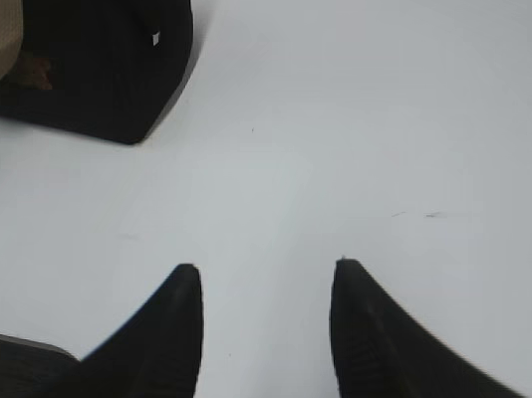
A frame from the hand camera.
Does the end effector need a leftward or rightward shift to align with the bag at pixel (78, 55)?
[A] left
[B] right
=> A
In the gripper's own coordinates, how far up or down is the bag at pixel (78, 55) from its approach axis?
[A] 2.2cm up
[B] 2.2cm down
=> A
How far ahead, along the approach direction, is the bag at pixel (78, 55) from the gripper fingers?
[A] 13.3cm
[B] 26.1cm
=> B
